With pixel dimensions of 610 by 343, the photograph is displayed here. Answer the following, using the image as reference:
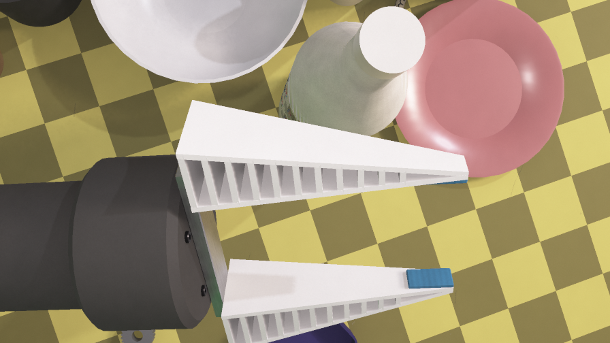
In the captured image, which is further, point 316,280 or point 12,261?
point 316,280

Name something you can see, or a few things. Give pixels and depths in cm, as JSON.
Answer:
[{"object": "bottle", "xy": [354, 73], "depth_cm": 29.3}, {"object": "plate", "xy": [483, 86], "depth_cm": 57.1}]

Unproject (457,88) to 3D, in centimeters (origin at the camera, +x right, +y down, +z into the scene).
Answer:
(14.8, -8.1, 56.9)

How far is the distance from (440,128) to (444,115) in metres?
0.014

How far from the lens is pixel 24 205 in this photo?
24.1 cm

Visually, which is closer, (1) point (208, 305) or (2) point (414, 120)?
(1) point (208, 305)

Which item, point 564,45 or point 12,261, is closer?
point 12,261

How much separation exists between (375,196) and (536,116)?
176 millimetres

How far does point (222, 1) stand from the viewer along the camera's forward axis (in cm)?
54.9

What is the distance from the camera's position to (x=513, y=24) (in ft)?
1.855

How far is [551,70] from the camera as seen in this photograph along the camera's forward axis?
568mm

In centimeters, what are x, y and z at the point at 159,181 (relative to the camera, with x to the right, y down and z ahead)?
(-5.7, 0.4, 23.1)

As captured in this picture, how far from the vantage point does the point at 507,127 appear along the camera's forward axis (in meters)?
0.572

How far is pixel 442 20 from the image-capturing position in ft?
1.834

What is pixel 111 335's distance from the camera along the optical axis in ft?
1.782

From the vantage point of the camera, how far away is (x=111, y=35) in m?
0.489

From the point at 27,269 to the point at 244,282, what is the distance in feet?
0.310

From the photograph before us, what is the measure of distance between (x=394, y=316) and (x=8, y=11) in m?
0.441
